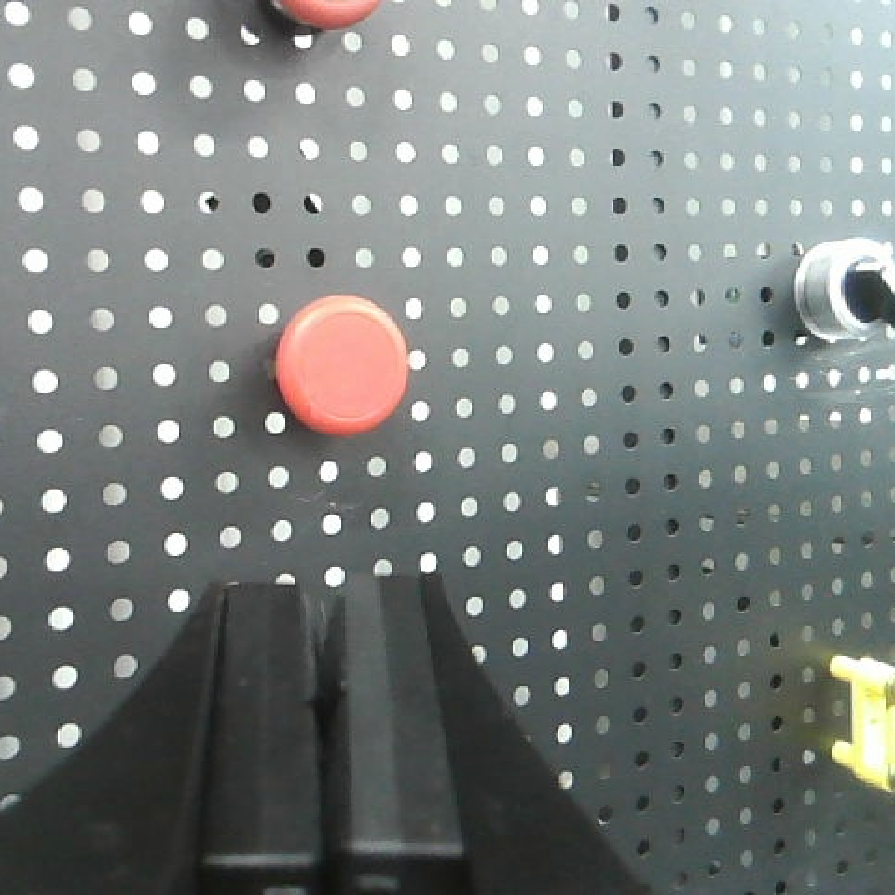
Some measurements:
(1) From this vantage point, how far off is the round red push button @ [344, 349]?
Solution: Approximately 24.6 centimetres
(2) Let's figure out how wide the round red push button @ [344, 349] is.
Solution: Approximately 3.7 centimetres
